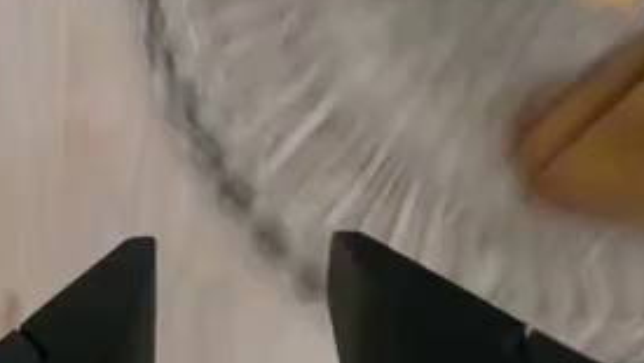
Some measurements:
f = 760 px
The distance from the camera to the spot at column 361, row 50 is 34 cm.
The estimated distance from the spot at column 638, row 17 to the spot at column 305, row 263 is 18 cm.
From the lens, the spot at column 322, row 329 is about 33 cm away.
Straight-line distance, the spot at column 361, row 50 to the spot at column 322, row 329: 12 cm.
When the spot at column 305, row 263 and the spot at column 443, row 317 are compared by camera distance, the farther is the spot at column 305, row 263.
From the lens, the spot at column 502, row 265 is about 35 cm away.
From where the picture was taken, the spot at column 638, row 17 is about 36 cm away.
The spot at column 326, row 186 is at a depth of 34 cm.
